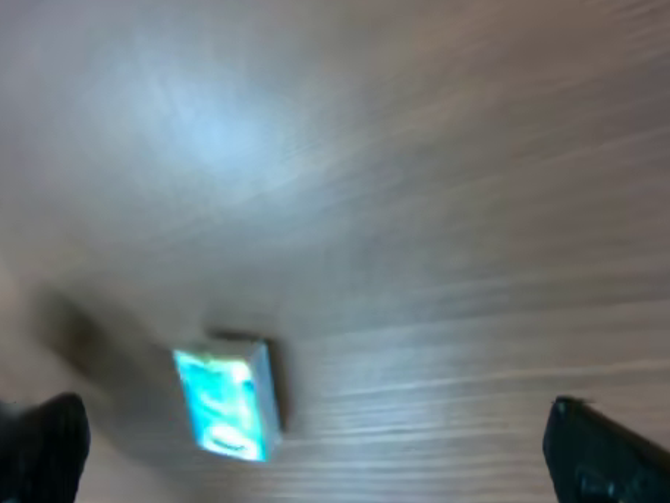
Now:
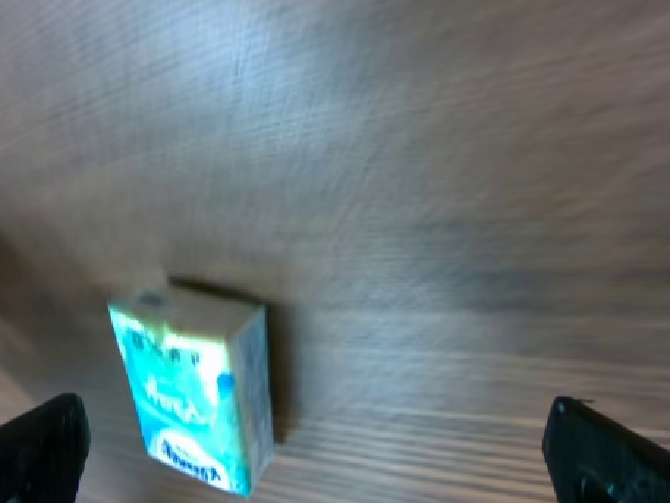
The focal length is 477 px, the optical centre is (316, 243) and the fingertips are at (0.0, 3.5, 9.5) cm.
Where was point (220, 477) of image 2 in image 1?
[249, 450]
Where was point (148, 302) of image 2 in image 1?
[198, 346]
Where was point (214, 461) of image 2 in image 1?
[245, 438]
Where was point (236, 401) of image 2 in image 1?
[256, 398]
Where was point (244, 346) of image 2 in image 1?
[256, 365]
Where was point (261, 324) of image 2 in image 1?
[265, 352]
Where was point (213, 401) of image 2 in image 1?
[242, 399]
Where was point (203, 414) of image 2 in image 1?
[236, 408]
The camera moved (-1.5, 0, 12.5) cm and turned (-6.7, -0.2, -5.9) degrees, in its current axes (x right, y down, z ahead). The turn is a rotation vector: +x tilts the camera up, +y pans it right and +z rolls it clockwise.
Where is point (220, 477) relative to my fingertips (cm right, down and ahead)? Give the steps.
In image 1: (249, 450)
Lens distortion: small
With the camera's turn undone = (249, 450) rotated by (6.7, 0.2, 5.9) degrees = (236, 379)
Parallax in y = 379 − 477 = -98 px
Pixels from centre = 379 − 243 = 136 px
Depth = (focal length × move down − pixels from centre × move ahead) ÷ parallax = (477 × 0 − 136 × 12.5) ÷ (-98) = (0 − 1700) ÷ (-98) = -1700 ÷ (-98) = 17.3 cm
Right of the camera = (x − centre x) × depth ÷ focal length = (220 − 316) × 17.3 ÷ 477 = -3.5 cm
Down from the camera = (y − centre y) × depth ÷ focal length = (477 − 243) × 17.3 ÷ 477 = 8.5 cm
Offset = (right, down, depth) − fingertips = (-3.5, 8.5, 17.3) − (0.0, 3.5, 9.5) = (-3.5, 5.0, 7.8) cm
Between the fingers? no
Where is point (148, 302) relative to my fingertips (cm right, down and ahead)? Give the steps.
In image 1: (198, 346)
Lens distortion: small
With the camera's turn undone = (198, 346) rotated by (6.7, 0.2, 5.9) degrees = (195, 277)
Parallax in x = 195 − 148 = 47 px
Pixels from centre = 195 − 316 = -121 px
Depth = (focal length × move right − pixels from centre × move ahead) ÷ parallax = (477 × (-1.5) − (-121) × 12.5) ÷ 47 = (-715.5 − (-1512.5)) ÷ 47 = 797 ÷ 47 = 17.0 cm
Right of the camera = (x − centre x) × depth ÷ focal length = (148 − 316) × 17.0 ÷ 477 = -6.0 cm
Down from the camera = (y − centre y) × depth ÷ focal length = (302 − 243) × 17.0 ÷ 477 = 2.1 cm
Offset = (right, down, depth) − fingertips = (-6.0, 2.1, 17.0) − (0.0, 3.5, 9.5) = (-6.0, -1.4, 7.5) cm
Between the fingers? no
